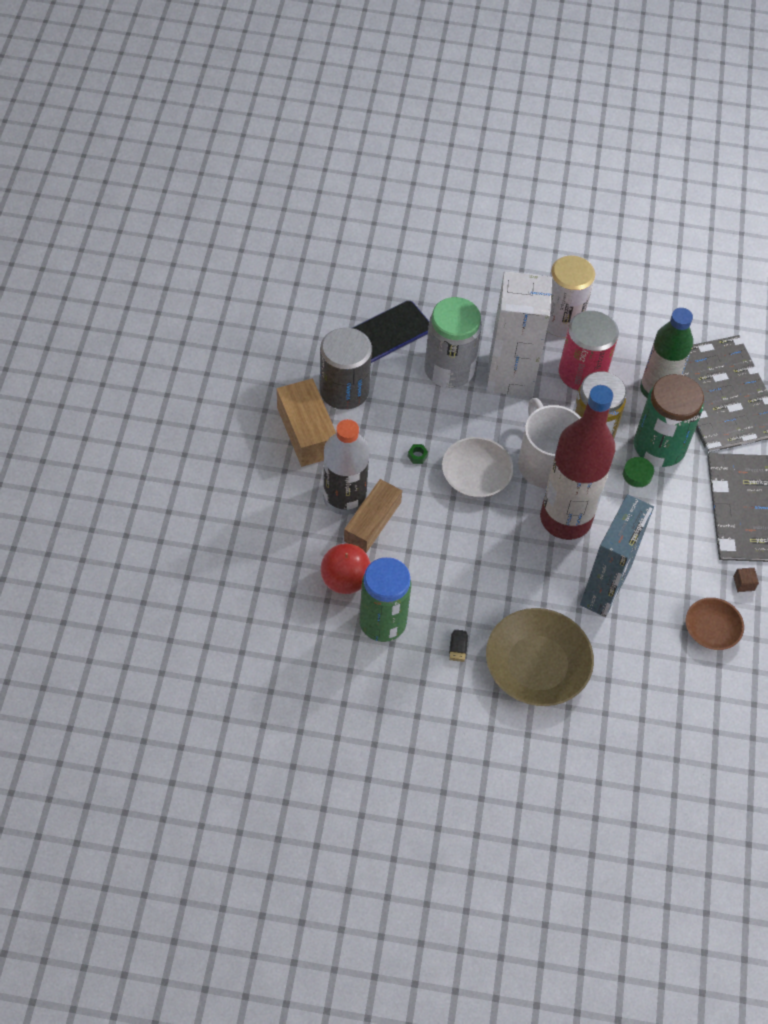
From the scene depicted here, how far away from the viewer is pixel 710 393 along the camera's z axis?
2284 mm

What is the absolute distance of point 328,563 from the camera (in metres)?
2.053

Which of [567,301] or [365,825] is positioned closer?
[365,825]

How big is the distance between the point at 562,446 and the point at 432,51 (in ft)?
3.223

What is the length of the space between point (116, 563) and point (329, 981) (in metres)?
0.643

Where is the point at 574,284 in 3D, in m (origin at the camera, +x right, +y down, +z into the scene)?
(0.281, -0.336, 2.239)

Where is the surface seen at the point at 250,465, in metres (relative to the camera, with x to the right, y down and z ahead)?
(-0.193, -0.067, 2.195)

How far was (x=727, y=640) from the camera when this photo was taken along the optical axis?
6.813 ft

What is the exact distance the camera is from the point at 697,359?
2316 mm

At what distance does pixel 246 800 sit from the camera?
6.342 feet

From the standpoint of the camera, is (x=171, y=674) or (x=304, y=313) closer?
(x=171, y=674)

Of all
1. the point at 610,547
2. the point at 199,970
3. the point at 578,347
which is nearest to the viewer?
the point at 199,970

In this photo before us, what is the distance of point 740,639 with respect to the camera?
2064mm

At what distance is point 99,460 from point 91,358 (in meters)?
0.184

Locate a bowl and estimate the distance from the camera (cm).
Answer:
(477,467), 220.6 cm

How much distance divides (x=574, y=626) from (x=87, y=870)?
0.711 metres

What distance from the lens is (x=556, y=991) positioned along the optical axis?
5.992 feet

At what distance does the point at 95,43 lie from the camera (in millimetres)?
2629
